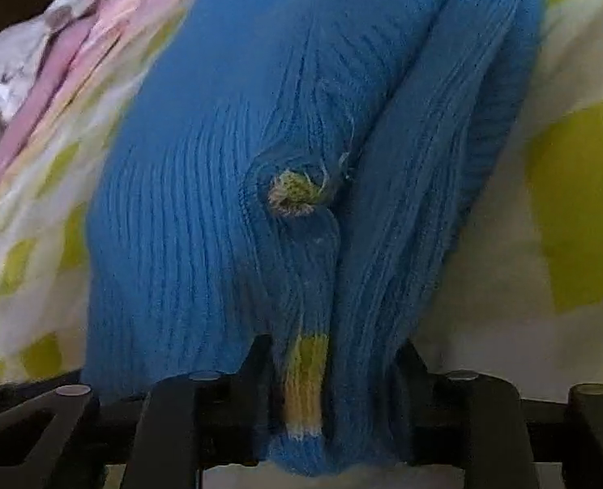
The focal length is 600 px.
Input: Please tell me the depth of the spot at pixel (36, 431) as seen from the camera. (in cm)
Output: 7.9
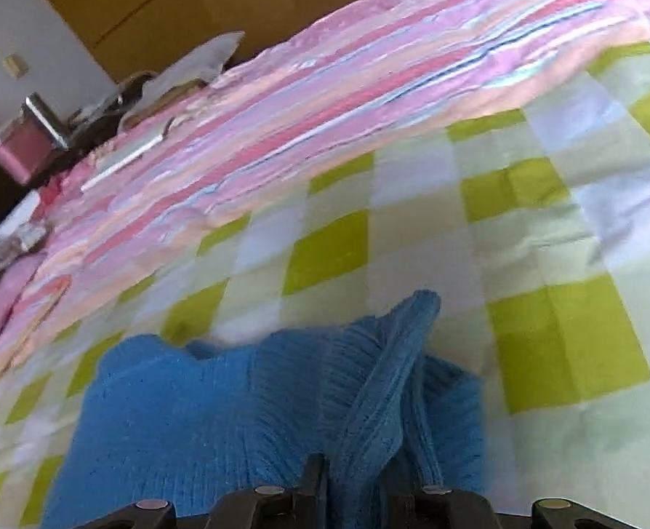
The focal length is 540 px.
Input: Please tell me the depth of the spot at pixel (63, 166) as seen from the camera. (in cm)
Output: 135.1
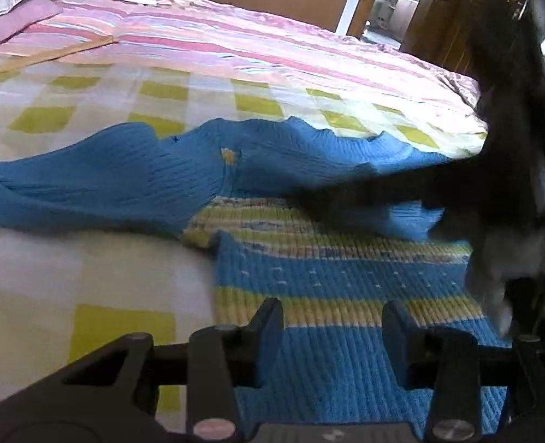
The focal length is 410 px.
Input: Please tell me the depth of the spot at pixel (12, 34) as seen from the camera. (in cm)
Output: 51.9
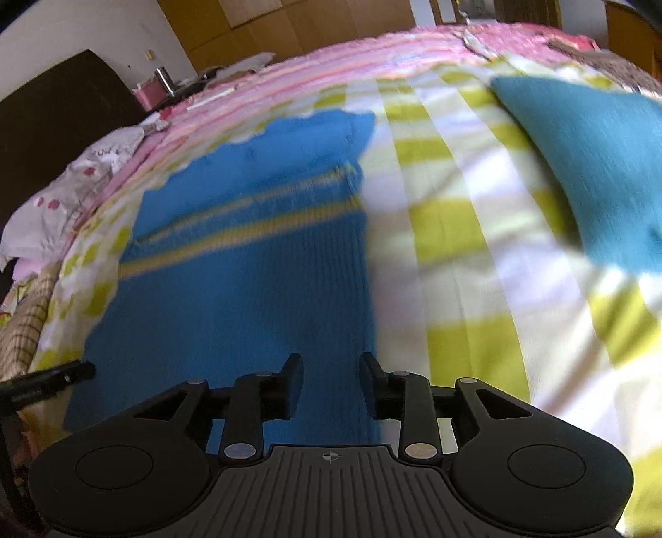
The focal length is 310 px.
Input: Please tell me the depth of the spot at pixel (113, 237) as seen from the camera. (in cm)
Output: 42.6
